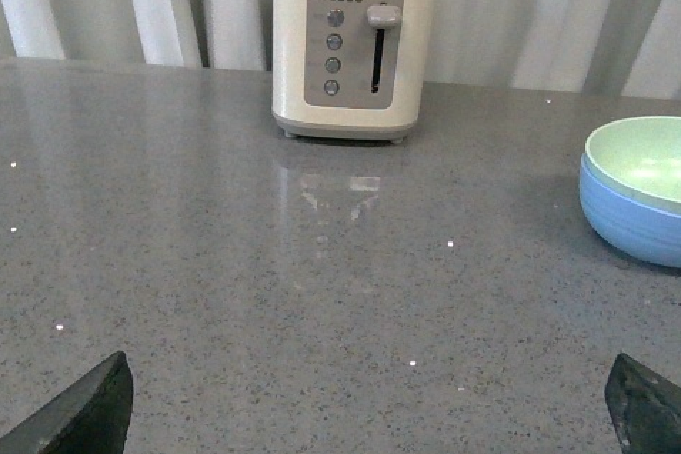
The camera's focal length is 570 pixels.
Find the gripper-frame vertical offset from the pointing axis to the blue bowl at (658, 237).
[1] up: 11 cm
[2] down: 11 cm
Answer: 2
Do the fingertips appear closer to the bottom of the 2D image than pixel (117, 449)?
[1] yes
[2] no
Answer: 2
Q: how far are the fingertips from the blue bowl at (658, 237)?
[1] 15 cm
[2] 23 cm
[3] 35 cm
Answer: 3
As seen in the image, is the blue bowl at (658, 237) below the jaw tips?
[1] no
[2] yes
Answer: 1
